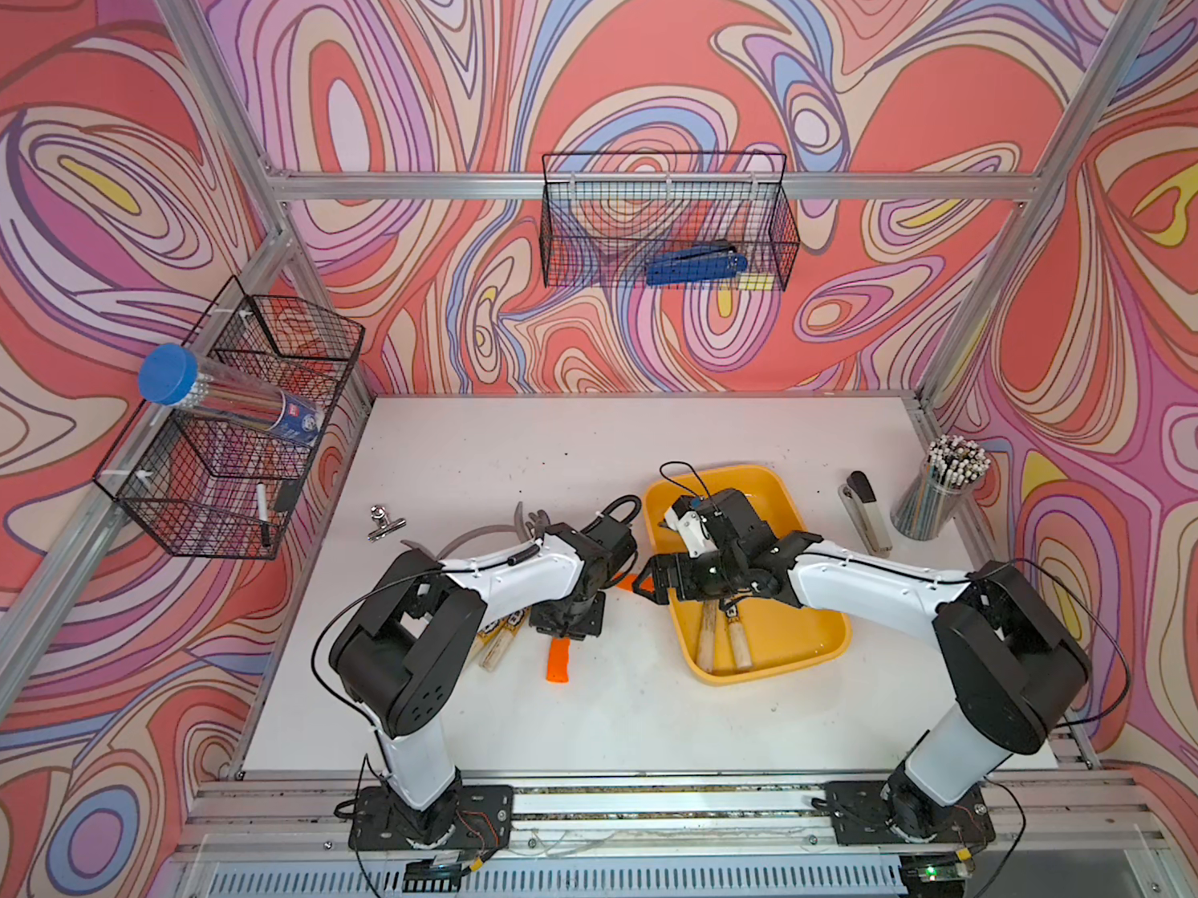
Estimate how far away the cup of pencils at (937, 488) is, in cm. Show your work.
Opposite edges: (901, 535), (973, 440)
Physical size ≈ 20.2 cm
Apparent size = √((973 − 901)² + (535 − 440)²) = 119 px
Focal length ≈ 590 px
Depth = focal length × physical size / apparent size = 590 × 20.2 / 119 = 100.2 cm
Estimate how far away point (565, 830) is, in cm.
74.2
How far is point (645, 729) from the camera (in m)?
0.831
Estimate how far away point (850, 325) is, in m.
1.153
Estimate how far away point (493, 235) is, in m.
1.003
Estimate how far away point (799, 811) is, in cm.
76.7
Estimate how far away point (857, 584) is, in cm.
57.1
